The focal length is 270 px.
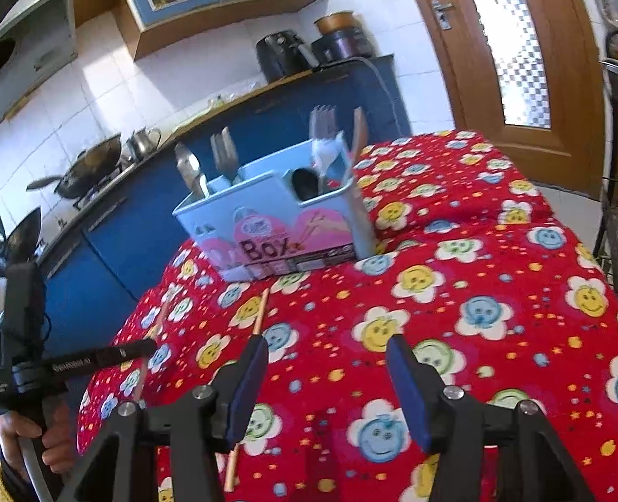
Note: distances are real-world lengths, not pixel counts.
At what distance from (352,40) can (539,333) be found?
152.6cm

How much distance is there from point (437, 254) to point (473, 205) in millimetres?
91

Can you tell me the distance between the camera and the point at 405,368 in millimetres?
87

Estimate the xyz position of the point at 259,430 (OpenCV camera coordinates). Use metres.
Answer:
(-0.035, 0.119, 0.152)

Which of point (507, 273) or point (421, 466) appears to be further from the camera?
point (507, 273)

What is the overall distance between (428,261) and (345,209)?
0.082m

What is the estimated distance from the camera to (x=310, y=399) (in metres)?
0.158

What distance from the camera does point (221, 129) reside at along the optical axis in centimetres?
79.0

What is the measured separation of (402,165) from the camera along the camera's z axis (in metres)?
0.379

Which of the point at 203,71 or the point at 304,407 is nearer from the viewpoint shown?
the point at 304,407

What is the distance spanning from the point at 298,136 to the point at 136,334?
893 millimetres

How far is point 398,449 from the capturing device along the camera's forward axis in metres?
0.110

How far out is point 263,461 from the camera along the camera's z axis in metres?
0.132

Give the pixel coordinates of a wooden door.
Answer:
(508, 51)

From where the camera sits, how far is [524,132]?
942 millimetres

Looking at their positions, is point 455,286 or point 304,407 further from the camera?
point 455,286

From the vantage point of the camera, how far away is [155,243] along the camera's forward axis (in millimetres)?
737

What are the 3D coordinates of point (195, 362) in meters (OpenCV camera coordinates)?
(-0.112, 0.106, 0.232)
